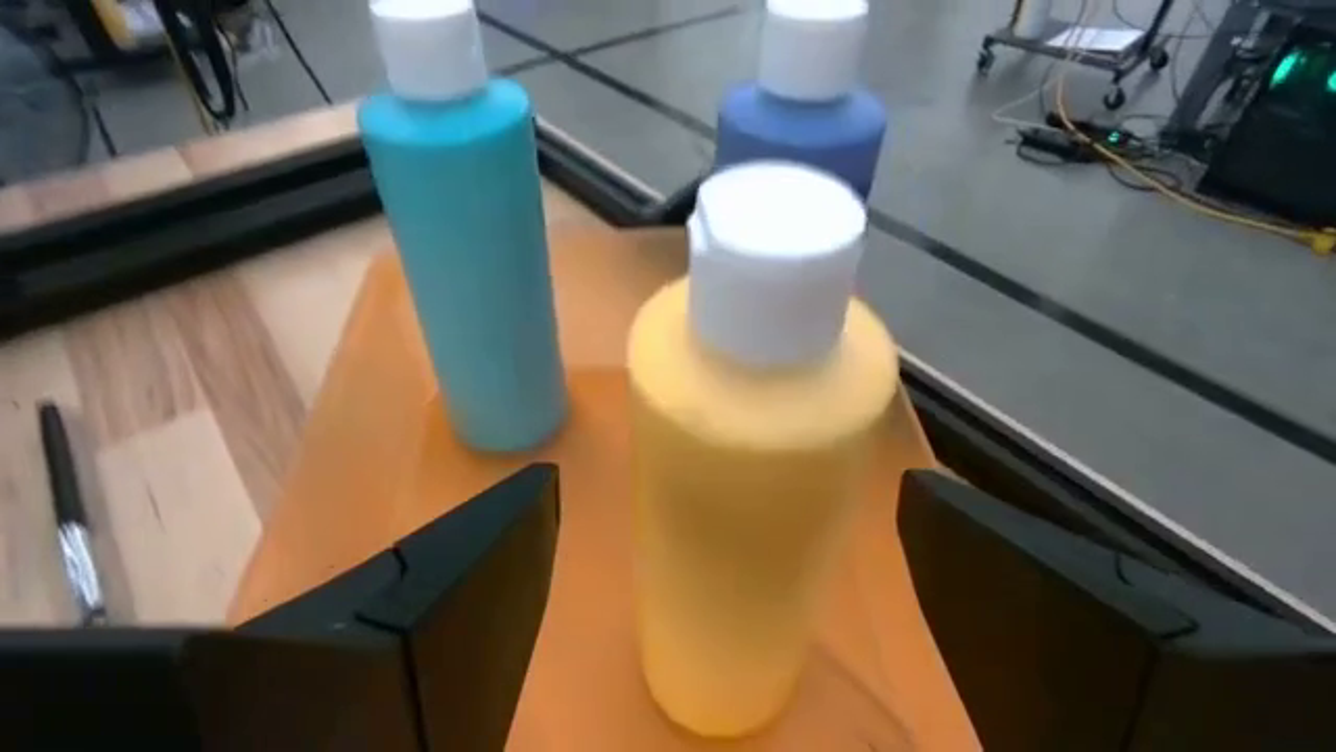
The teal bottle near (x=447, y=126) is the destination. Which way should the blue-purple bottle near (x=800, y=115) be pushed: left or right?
left
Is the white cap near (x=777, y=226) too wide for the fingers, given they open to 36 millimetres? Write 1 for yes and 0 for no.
0
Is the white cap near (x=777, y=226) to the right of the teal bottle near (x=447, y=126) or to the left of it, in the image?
right
